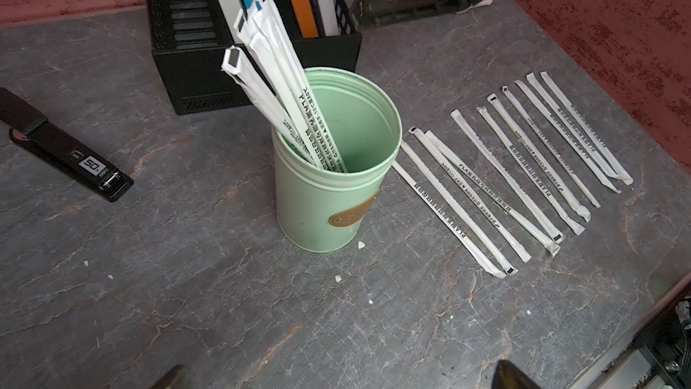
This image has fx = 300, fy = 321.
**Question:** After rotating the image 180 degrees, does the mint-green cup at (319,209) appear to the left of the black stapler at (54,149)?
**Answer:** yes

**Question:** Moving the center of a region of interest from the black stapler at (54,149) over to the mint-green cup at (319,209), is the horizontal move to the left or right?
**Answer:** right

